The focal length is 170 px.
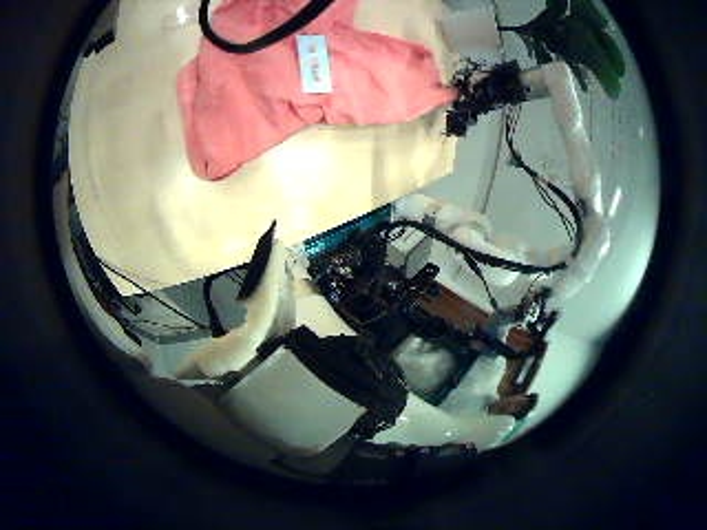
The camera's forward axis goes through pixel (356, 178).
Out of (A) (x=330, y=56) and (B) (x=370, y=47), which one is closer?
(A) (x=330, y=56)

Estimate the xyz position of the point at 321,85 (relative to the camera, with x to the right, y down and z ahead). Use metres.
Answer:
(-0.047, -0.128, 0.207)

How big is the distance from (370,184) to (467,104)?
12.77 inches

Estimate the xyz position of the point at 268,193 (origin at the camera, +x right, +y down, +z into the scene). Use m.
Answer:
(-0.150, 0.024, 0.267)

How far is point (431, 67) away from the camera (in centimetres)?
33.6

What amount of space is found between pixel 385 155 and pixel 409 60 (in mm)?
233

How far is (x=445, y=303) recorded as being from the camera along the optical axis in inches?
47.84

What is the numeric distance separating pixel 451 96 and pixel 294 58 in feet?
1.20

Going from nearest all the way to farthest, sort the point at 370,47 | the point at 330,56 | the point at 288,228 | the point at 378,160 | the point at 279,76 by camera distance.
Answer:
the point at 279,76 → the point at 330,56 → the point at 370,47 → the point at 288,228 → the point at 378,160

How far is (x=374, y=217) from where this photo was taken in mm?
545

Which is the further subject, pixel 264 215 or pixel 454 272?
pixel 454 272

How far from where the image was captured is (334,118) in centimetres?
25.0

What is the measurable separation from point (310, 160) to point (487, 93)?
16.41 inches

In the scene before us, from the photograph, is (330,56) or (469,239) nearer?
(330,56)

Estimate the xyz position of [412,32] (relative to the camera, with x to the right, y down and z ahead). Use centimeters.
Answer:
(15.8, -41.6, 35.7)

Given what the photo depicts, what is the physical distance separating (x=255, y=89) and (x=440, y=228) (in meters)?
0.54

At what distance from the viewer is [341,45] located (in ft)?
0.71

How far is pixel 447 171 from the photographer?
722 millimetres

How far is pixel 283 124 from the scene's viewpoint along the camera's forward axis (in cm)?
20.8

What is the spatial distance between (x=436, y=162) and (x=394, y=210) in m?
0.26

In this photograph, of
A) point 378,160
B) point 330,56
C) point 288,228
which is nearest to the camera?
point 330,56

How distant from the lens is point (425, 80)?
0.33 m

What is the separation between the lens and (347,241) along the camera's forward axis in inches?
19.55
